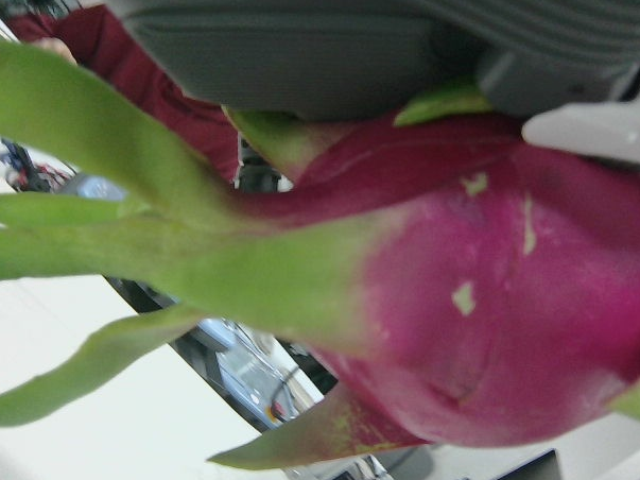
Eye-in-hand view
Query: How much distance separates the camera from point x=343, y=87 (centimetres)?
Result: ~8.2 centimetres
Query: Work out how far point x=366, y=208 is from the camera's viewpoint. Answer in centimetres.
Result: ~8.1 centimetres
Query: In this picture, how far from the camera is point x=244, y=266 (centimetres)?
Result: ~8.4 centimetres
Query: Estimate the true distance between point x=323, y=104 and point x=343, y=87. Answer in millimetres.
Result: ~7 millimetres
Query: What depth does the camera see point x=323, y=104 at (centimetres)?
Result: ~8.8 centimetres
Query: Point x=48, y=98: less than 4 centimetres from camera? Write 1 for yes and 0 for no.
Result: 0
